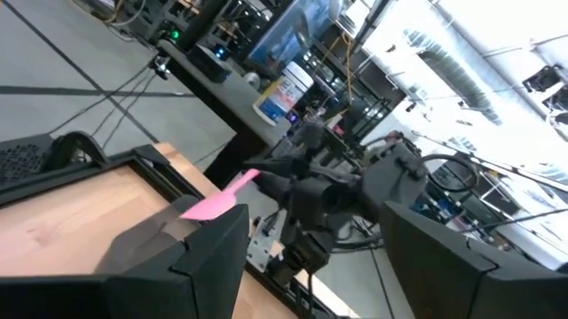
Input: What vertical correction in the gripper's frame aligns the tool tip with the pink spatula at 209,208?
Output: Down 8.0 cm
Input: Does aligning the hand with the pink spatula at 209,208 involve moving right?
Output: No
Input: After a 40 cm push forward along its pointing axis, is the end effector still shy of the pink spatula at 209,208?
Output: No
